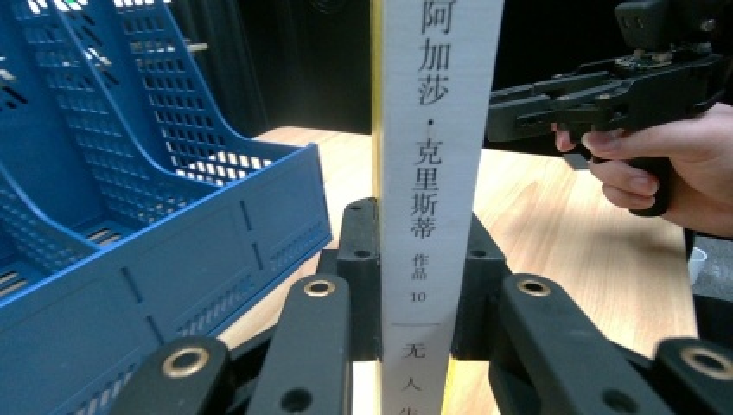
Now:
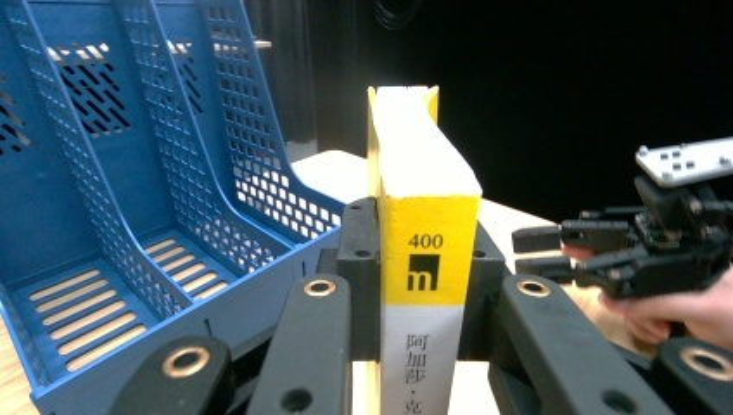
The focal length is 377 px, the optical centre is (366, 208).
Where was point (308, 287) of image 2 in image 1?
on the gripper
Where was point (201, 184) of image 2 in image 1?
[121, 150]
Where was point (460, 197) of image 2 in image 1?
moved
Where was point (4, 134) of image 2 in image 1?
out of view
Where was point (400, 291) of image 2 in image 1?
moved
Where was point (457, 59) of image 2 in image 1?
hidden
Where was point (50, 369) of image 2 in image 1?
out of view
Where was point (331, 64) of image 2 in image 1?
[273, 58]
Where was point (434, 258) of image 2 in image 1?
moved
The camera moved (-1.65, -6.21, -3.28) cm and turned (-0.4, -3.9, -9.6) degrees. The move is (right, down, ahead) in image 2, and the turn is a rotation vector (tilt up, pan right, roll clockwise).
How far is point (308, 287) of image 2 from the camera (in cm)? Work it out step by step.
In image 1: it moves with the camera, so can't triangulate
Estimated depth ≈ 7.3 cm
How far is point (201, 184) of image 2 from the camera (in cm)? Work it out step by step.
In image 1: (121, 150)
Lens distortion: small
With the camera's turn undone = (121, 150) rotated by (0.4, 3.9, 9.6) degrees = (168, 113)
Disparity in y = 113 - 184 = -71 px
Pixels from centre = 113 - 208 = -95 px
Depth = (focal length * move down - pixels from centre * move ahead) / disparity = (377 * (-6.21) - (-95) * (-3.28)) / (-71) = (-2341.17 - 311.6) / (-71) = -2652.77 / (-71) = 37.4 cm
